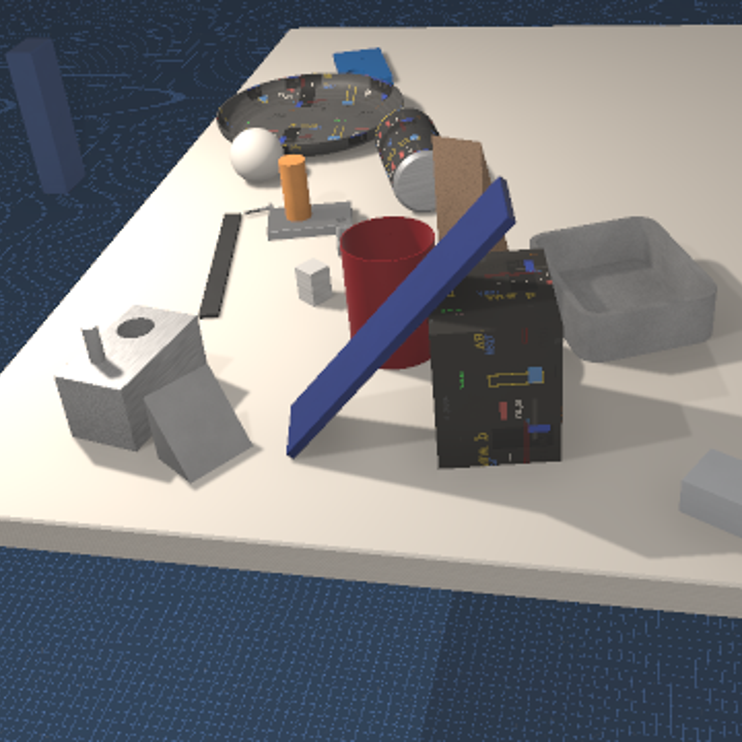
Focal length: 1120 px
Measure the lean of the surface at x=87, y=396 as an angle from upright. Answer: Around 0°.
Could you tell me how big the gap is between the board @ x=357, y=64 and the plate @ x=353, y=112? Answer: Around 14 millimeters.
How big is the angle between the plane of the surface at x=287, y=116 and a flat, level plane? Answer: Around 0°.
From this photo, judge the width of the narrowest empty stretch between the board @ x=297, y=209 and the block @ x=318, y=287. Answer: Around 102 millimeters.
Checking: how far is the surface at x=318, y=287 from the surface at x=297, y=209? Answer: Around 145 millimeters.
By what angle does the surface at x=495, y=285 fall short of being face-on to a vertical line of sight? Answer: Around 0°.
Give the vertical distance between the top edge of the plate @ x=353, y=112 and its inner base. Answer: Around 24 millimeters.
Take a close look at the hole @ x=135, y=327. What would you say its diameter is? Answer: Around 30 millimeters.
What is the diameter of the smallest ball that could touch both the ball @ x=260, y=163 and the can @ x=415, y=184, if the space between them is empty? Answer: Around 99 millimeters.
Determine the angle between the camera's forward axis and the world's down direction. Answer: Around 55°.
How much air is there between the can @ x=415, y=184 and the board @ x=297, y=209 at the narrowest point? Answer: Around 43 millimeters.
